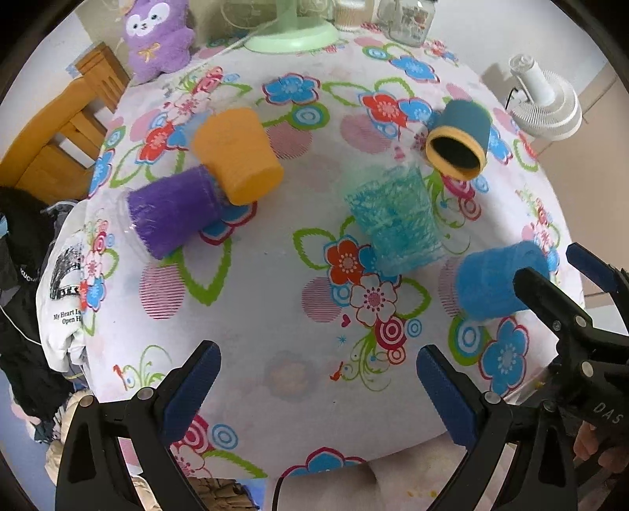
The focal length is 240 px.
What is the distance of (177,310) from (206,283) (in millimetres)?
41

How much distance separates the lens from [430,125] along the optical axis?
0.24 m

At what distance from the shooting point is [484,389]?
7.29 inches

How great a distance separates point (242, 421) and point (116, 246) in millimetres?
233

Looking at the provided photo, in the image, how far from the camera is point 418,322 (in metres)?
0.20

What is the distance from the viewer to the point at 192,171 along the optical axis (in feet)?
0.54

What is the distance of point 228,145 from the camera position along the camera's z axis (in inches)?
6.43

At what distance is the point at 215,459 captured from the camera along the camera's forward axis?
0.17 metres

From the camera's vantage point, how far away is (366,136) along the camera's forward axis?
231 mm

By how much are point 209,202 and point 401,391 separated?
228 mm

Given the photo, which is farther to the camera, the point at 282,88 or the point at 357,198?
the point at 282,88

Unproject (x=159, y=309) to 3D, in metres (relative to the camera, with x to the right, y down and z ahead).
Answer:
(-0.152, 0.034, 0.196)

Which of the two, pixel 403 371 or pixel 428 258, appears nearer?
pixel 428 258

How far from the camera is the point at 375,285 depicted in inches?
8.02

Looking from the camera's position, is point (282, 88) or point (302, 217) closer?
point (302, 217)

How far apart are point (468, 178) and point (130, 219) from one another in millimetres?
320

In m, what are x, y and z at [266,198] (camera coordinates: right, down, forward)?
(-0.048, -0.071, 0.216)

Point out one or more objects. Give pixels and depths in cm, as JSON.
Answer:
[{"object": "floral tablecloth", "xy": [275, 299], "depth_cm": 20.0}, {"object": "orange cup", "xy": [238, 155], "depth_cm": 16.7}, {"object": "purple cup", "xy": [173, 210], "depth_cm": 15.7}, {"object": "turquoise cup", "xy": [397, 220], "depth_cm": 15.5}]
